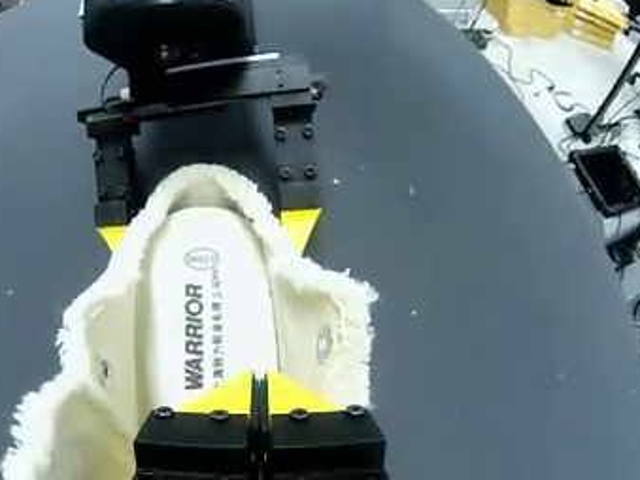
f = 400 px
Seen from the camera, of pixel column 552, row 216 and pixel column 414, row 420 the further one is pixel column 552, row 216.
The insole near column 202, row 295 is at a depth of 185 mm.
Relative to the camera, pixel column 552, row 273 sits at a depth of 231 mm.
The actual distance between pixel column 131, row 320 and pixel column 552, row 273 is close to 247 mm.
The estimated distance from the insole near column 202, row 295 to pixel column 522, row 471 is 199 mm.
From the viewpoint of this photo, pixel column 522, row 471 is 173 mm away.
